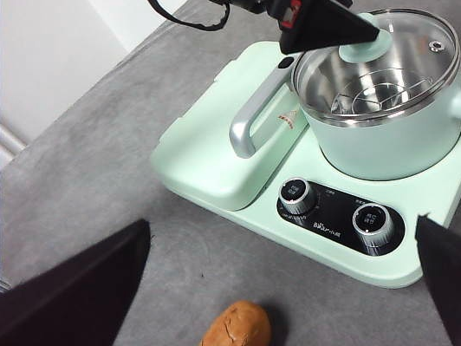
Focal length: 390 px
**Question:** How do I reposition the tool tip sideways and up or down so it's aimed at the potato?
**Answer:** 3.5 centimetres to the left and 21.1 centimetres down.

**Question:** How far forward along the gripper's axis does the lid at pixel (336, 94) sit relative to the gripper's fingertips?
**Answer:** It's 29.6 centimetres.

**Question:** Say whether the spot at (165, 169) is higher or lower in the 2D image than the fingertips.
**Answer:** The spot at (165, 169) is higher in the 2D image.

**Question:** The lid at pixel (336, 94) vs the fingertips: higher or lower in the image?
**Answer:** In the image, the lid at pixel (336, 94) appears higher than the fingertips.

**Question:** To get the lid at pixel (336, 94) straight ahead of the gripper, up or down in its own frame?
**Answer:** It's down in the gripper's frame.

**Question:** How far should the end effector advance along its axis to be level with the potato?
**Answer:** Something like 16.2 centimetres.

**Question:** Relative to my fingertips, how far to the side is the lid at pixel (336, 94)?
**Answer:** Roughly 5.7 centimetres to the right.

